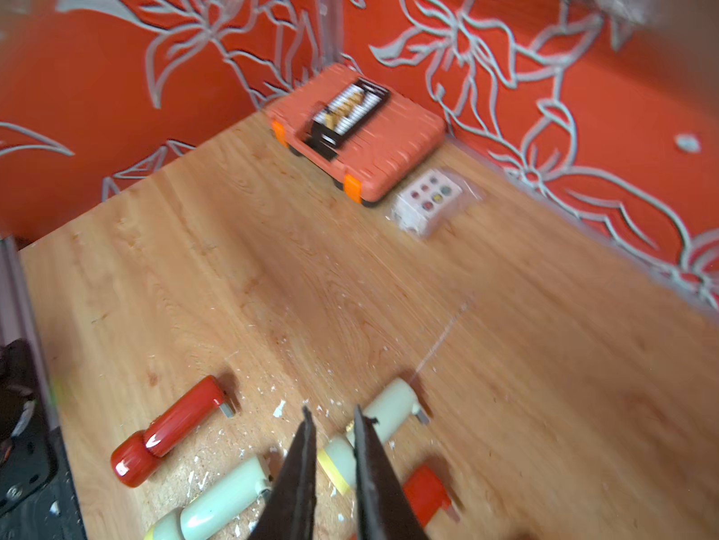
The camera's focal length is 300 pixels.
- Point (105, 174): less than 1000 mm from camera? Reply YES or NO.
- YES.
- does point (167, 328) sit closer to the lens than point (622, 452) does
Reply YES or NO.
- NO.
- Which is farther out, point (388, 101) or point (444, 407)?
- Point (388, 101).
